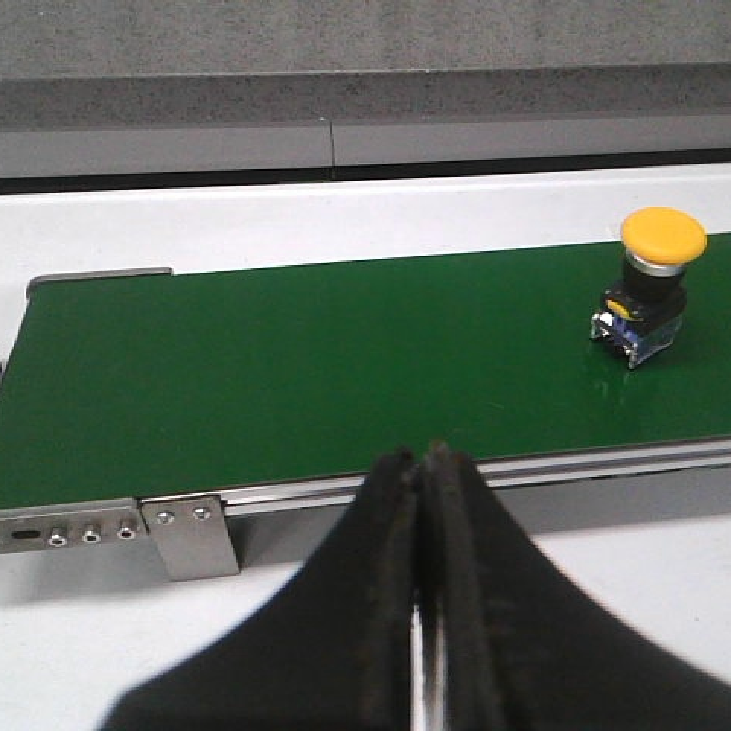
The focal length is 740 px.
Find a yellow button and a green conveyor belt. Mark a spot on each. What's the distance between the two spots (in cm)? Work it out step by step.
Yellow button: at (657, 235), depth ~ 34.1 cm
Green conveyor belt: at (150, 387), depth ~ 36.7 cm
Gap in the image plane ~ 25.0 cm
Depth gap = 36.7 - 34.1 = 2.6 cm
Straight-line distance = sqrt(gap in the image plane**2 + depth gap**2) = sqrt(25.0**2 + 2.6**2) = 25.1 cm
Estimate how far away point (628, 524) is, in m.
0.397
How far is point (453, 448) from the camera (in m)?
0.345
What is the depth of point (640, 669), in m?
0.064
